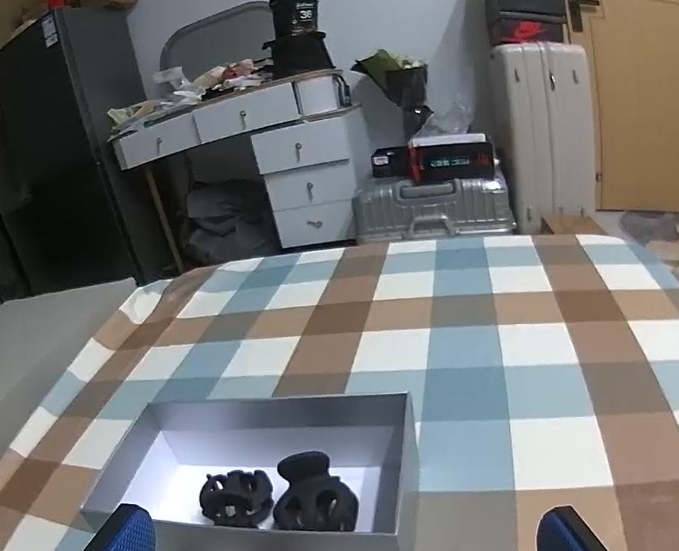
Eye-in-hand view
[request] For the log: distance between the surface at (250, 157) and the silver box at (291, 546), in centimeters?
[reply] around 202.7 centimeters
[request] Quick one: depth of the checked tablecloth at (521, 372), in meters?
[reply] around 0.335 meters
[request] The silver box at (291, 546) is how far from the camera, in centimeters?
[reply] around 17.7 centimeters
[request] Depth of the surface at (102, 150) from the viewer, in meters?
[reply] around 1.739 meters
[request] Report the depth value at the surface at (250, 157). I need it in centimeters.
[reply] around 205.0 centimeters
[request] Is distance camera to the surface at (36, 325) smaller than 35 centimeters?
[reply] no
